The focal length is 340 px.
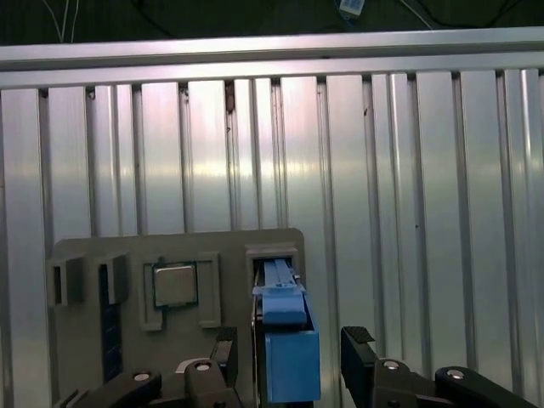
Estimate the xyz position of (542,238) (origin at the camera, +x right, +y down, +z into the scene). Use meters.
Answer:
(0.243, 0.027, 0.297)

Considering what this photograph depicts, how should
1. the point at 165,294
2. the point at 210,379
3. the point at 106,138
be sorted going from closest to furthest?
the point at 210,379 < the point at 165,294 < the point at 106,138

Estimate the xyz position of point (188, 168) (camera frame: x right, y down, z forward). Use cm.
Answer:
(-7.1, -3.4, 29.2)

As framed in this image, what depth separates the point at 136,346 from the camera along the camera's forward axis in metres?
0.277

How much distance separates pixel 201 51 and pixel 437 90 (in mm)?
211

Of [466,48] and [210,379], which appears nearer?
[210,379]

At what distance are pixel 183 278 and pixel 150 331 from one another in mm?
55

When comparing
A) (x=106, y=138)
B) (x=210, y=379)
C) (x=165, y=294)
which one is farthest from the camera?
(x=106, y=138)

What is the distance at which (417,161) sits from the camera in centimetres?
29.7

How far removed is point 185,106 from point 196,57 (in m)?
0.043

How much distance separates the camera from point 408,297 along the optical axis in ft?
0.962

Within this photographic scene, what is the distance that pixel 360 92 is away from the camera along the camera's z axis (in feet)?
0.967

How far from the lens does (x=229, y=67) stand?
0.291 m

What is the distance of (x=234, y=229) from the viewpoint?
291 millimetres

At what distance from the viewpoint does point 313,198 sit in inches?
11.52

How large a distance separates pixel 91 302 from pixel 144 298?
4.7cm

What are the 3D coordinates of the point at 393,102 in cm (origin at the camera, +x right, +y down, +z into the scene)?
(10.9, -9.3, 29.6)

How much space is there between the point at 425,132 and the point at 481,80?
0.069 m

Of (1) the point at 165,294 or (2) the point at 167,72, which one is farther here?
(2) the point at 167,72

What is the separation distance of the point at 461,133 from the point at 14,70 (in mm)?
396

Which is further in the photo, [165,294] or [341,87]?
[341,87]

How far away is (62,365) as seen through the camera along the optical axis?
0.278 metres

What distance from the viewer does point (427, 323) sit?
0.967 ft
